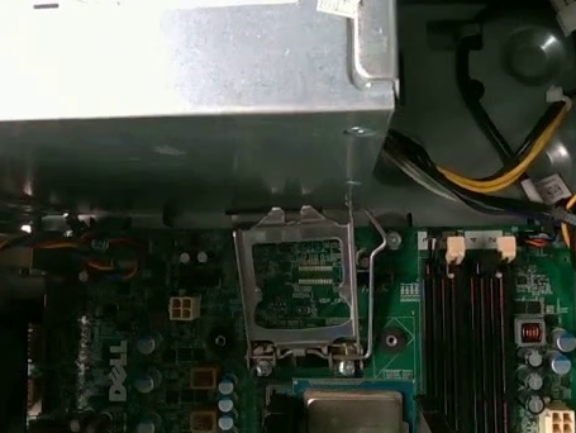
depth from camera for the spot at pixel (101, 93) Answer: 0.087 m.
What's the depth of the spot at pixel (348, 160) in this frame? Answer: 0.120 m.
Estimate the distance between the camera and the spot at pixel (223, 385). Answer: 0.212 m.
